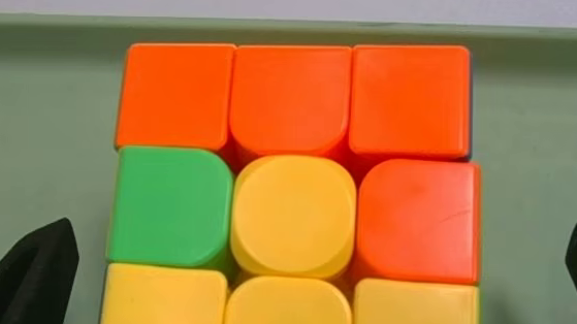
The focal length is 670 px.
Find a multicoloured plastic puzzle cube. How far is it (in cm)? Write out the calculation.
Location: (299, 185)
Edge pixels: (111, 219), (479, 231)
Size in pixels = √((479 - 111)² + (231 - 219)²) = 368 px
Real size ≈ 5.4 cm
Depth = focal length × real size / size in pixels = 670 × 5.4 / 368 = 9.8 cm
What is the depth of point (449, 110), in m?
0.099
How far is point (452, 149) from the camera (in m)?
0.098
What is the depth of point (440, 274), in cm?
9.5
